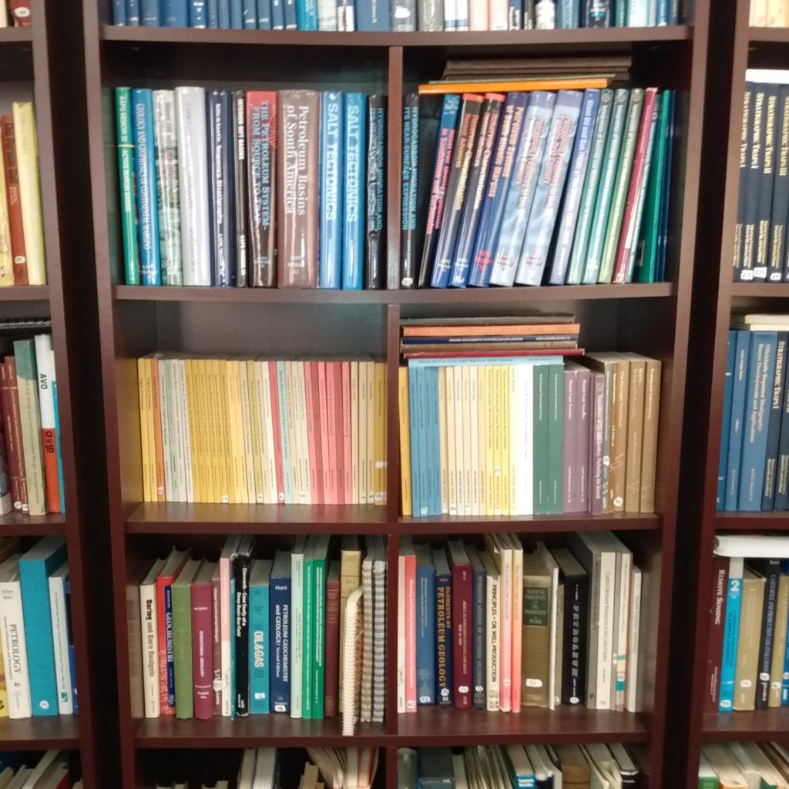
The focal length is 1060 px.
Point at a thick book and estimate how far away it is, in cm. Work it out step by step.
Position in the image: (262, 186)
Edge pixels: (262, 91), (262, 287)
Span in the image = 287 − 91 = 196 px
Physical span ≈ 27.8 cm
Distance = focal length × physical span / span in the image = 1060 × 27.8 / 196 = 150.3 cm
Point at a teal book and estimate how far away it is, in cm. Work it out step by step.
Position in the image: (41, 621)
Edge pixels: (39, 540), (42, 716)
Span in the image = √((42 − 39)² + (716 − 540)²) = 176 px
Physical span ≈ 26.5 cm
Distance = focal length × physical span / span in the image = 1060 × 26.5 / 176 = 159.6 cm
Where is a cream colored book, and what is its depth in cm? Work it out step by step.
Position in the image: (30, 189)
Edge pixels: (22, 102), (38, 284)
Span in the image = √((38 − 22)² + (284 − 102)²) = 183 px
Physical span ≈ 25.8 cm
Distance = focal length × physical span / span in the image = 1060 × 25.8 / 183 = 149.4 cm
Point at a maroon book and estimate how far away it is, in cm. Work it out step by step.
Position in the image: (461, 623)
Edge pixels: (458, 539), (462, 709)
Span in the image = √((462 − 458)² + (709 − 539)²) = 170 px
Physical span ≈ 25.9 cm
Distance = focal length × physical span / span in the image = 1060 × 25.9 / 170 = 161.5 cm
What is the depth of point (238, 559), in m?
1.614
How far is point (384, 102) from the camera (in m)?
1.499
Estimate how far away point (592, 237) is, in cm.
153.3
